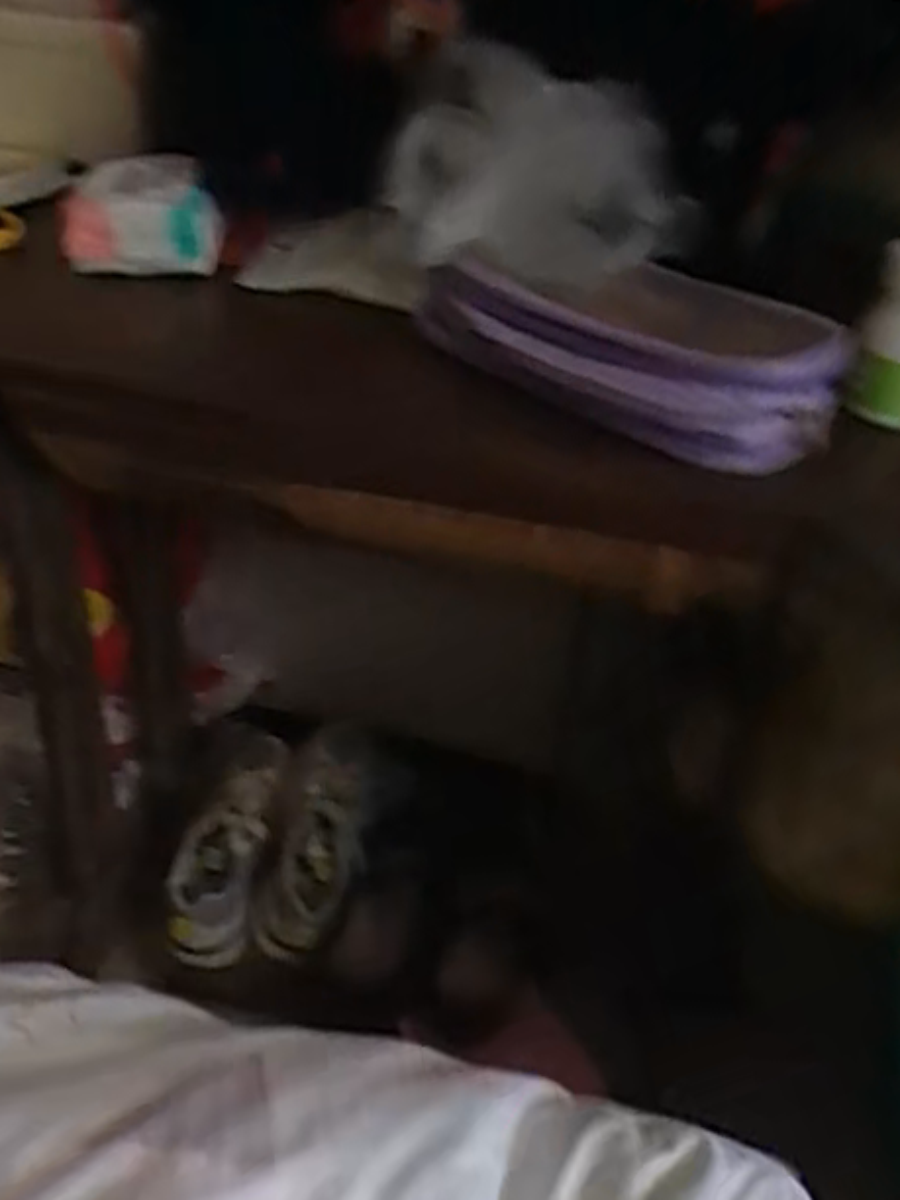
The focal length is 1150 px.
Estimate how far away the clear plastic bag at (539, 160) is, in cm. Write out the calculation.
Edges: (383, 204), (695, 206)
Physical span ≈ 16.8 cm
Apparent span = √((695 - 383)² + (206 - 204)²) = 312 px
Distance = focal length · physical span / apparent span = 1150 · 16.8 / 312 = 61.9 cm
